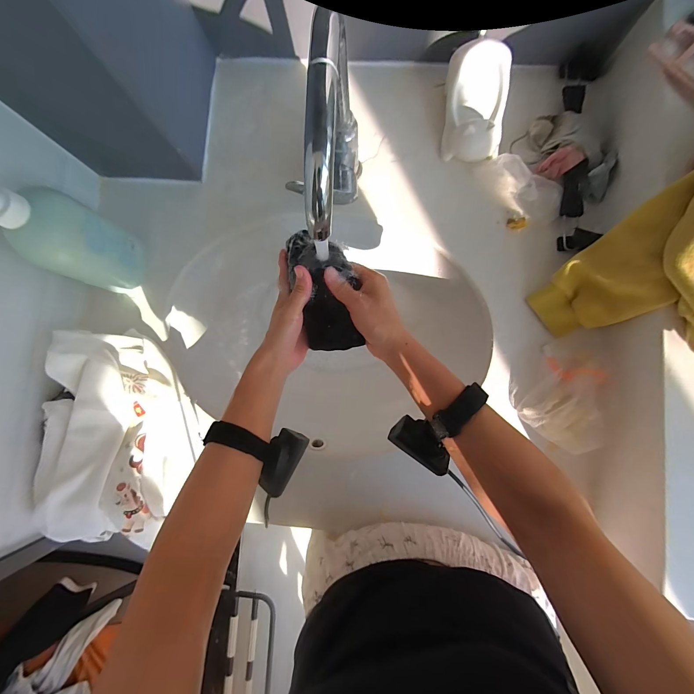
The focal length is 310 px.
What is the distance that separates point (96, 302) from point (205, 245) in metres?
0.187

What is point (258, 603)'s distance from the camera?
115.2cm

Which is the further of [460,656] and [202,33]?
[202,33]

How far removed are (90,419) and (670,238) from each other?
0.719 m

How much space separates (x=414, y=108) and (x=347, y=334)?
1.272 ft

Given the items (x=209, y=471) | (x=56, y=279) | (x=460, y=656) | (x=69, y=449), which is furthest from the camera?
(x=56, y=279)

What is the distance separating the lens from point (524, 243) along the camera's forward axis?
0.457 metres

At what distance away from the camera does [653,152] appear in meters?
0.380

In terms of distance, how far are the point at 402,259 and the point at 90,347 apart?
1.524 ft

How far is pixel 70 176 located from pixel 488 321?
642 millimetres

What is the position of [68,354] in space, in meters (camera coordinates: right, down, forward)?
(-0.354, 0.010, 0.398)

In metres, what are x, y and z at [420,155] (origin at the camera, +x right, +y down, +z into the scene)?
(0.112, -0.291, 0.476)

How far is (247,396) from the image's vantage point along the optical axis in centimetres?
33.7

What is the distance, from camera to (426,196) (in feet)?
1.538

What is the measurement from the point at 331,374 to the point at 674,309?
53.4 cm

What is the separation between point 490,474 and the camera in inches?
11.33

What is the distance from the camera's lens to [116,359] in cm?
43.5

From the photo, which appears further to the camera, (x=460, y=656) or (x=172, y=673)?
(x=460, y=656)

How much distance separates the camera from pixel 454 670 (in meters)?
0.210

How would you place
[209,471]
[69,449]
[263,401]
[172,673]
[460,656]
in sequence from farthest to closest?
[69,449], [263,401], [209,471], [460,656], [172,673]

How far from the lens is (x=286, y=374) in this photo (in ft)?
1.214

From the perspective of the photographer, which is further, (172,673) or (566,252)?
(566,252)

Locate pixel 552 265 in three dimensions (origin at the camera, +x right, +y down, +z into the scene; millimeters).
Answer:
(294, -116, 447)
